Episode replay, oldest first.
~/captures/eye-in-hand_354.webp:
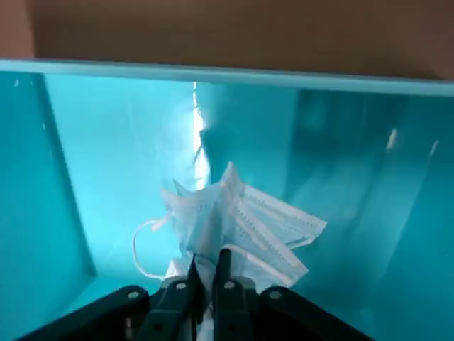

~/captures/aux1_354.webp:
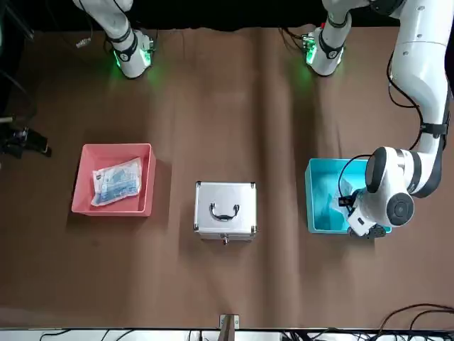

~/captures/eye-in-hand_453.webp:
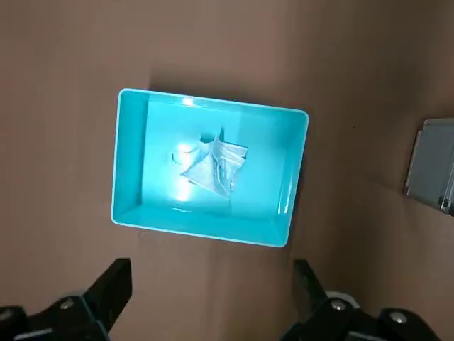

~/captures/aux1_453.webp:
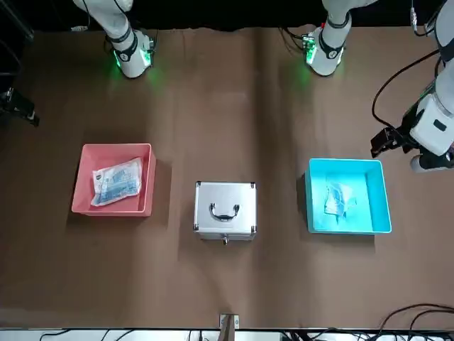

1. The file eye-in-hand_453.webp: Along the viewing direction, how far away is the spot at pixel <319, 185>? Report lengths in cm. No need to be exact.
Approximately 58 centimeters
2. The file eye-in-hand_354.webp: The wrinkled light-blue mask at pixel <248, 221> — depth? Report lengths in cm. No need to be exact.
Approximately 16 centimeters
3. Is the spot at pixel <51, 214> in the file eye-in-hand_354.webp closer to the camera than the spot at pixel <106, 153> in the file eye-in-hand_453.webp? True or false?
True
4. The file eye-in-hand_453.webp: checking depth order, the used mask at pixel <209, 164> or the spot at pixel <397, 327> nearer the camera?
The spot at pixel <397, 327>
